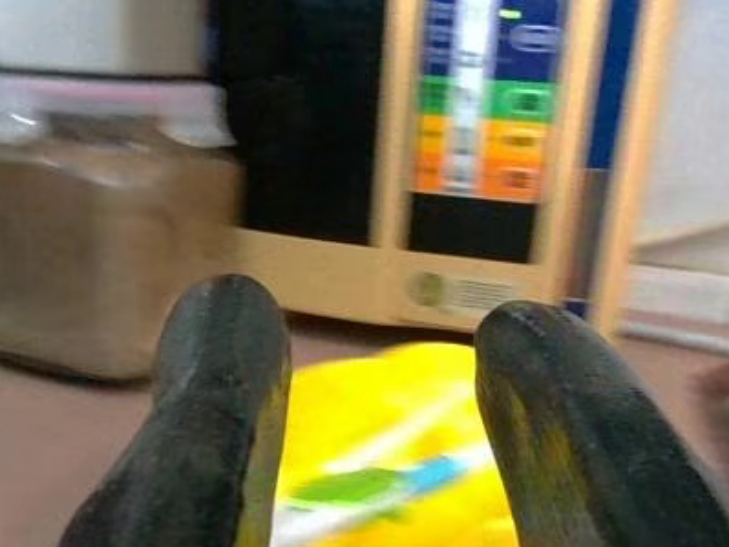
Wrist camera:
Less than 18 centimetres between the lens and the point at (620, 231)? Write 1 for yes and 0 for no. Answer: 0
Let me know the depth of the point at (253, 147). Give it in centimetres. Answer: 40.7 centimetres
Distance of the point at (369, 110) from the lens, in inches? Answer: 15.2 inches
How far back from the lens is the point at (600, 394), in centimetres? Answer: 7.5 centimetres
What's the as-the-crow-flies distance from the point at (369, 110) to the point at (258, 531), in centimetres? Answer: 33.8 centimetres
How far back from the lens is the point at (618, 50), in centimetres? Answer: 35.5 centimetres
